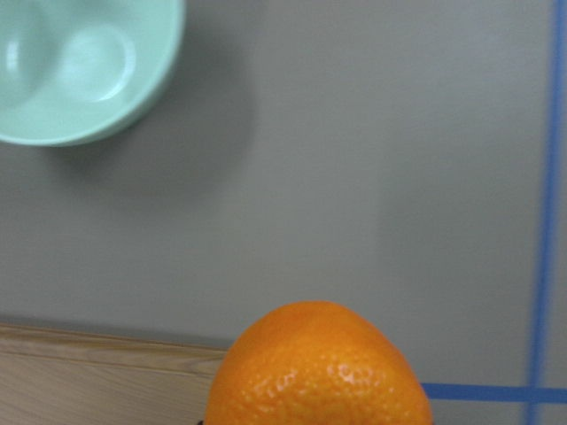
> Let me know the depth of pixel (528,125). Measure in centimetres.
Approx. 29.3 cm
> At what distance from the camera does pixel (168,336) appear? Measure in centimetres.
Approx. 26.6 cm
> Find the distance between pixel (393,159) and pixel (283,262). Measure in centimetres.
Approx. 10.4 cm
> how far away is pixel (283,262) from the camera in this shot
Measure in centimetres.
Approx. 27.5 cm
> Determine whether pixel (183,317) is located at a distance greater than 65 cm from the camera. (yes/no)
No
> Pixel (546,394) to pixel (528,125), how far? Measure in centimetres.
Approx. 18.8 cm
